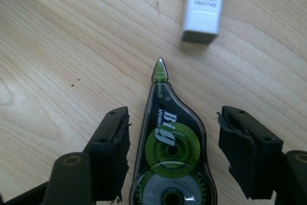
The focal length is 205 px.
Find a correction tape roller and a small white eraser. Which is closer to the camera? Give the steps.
Correction tape roller: pixel (172, 159), depth ≈ 8.8 cm
Small white eraser: pixel (202, 15), depth ≈ 10.9 cm
Comparison: 8.8 < 10.9
Closer: correction tape roller
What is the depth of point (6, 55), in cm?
12.7
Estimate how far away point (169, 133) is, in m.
0.090
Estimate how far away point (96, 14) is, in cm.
12.9
